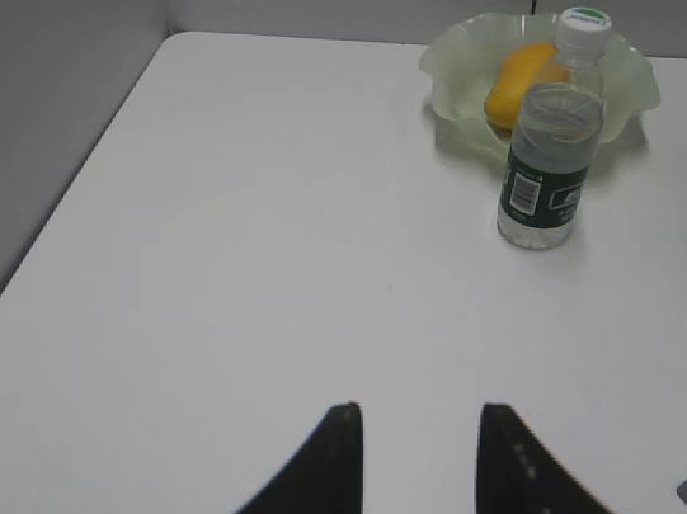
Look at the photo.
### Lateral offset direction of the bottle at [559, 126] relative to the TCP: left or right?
Right.

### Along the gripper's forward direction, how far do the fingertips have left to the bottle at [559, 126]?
0.319 m.

